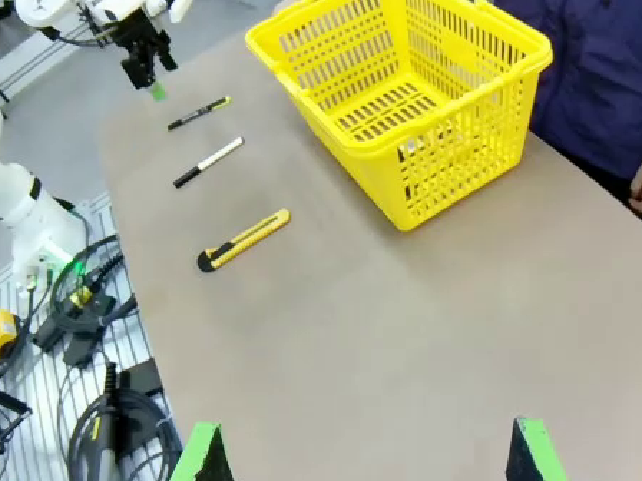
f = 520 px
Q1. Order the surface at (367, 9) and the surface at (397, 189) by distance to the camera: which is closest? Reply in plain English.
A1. Measured from the camera, the closer of the surface at (367, 9) and the surface at (397, 189) is the surface at (397, 189).

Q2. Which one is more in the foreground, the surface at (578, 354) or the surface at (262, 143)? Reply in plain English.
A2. Weighing the surface at (578, 354) against the surface at (262, 143) for camera distance, the nearer is the surface at (578, 354).

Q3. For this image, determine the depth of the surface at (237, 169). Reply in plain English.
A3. The distance from the camera to the surface at (237, 169) is 819 millimeters.

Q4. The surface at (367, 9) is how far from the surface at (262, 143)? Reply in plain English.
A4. The estimated distance from the surface at (367, 9) to the surface at (262, 143) is 272 millimeters.

